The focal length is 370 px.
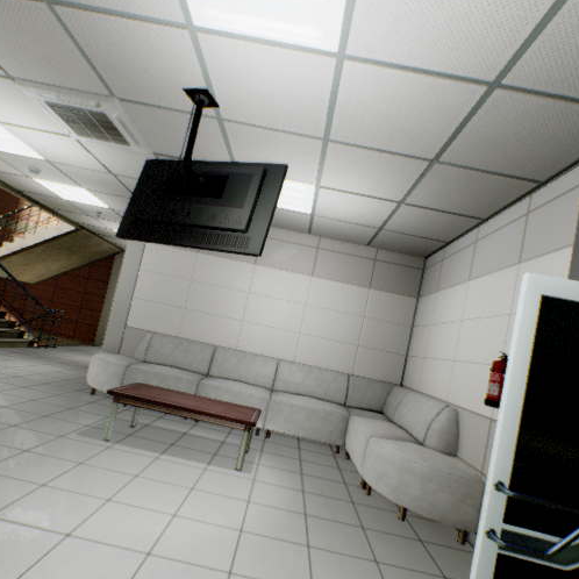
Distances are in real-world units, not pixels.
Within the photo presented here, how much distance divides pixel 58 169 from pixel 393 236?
17.3ft

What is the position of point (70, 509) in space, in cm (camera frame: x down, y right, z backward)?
(149, -148, -237)

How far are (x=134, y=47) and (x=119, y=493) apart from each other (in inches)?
132

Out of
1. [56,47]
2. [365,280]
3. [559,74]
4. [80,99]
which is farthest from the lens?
[365,280]

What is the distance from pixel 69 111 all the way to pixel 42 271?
9616 mm

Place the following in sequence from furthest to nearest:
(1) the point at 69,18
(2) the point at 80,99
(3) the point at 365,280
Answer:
(3) the point at 365,280 → (2) the point at 80,99 → (1) the point at 69,18

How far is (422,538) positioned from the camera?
10.0 feet

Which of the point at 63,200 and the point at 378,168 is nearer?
the point at 378,168

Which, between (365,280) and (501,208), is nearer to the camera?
(501,208)

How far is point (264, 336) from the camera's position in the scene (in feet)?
20.5

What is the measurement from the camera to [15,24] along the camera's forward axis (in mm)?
2907

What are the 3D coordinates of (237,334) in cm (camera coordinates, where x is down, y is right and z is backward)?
(78, -88, -626)

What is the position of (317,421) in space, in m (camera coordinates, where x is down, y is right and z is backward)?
(1.90, 0.41, -5.18)

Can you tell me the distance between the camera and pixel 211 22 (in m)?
2.50

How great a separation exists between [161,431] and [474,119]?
4.50m

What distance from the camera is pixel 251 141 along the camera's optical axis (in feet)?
12.6

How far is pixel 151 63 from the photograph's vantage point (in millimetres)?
3006

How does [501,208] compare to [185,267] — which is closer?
[501,208]

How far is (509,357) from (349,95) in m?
2.16

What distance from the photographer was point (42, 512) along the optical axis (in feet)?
7.48

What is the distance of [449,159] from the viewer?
11.2ft

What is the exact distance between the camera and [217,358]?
5975 mm

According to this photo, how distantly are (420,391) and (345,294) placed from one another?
6.46 feet
